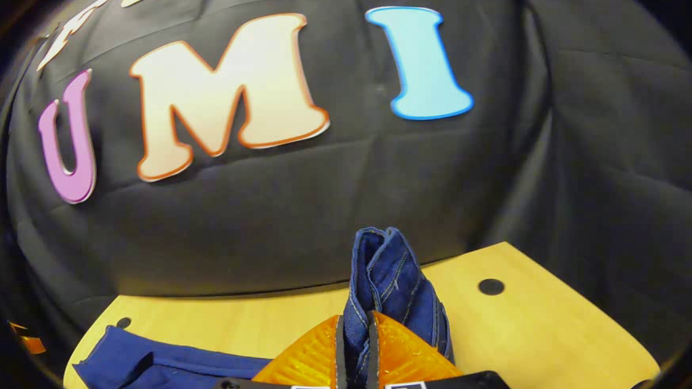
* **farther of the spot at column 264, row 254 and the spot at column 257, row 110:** spot at column 264, row 254
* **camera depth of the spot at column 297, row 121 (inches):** 15
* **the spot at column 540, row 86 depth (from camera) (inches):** 16
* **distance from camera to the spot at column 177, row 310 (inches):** 17
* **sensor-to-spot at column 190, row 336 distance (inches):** 13
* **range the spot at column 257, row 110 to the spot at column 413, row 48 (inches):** 12
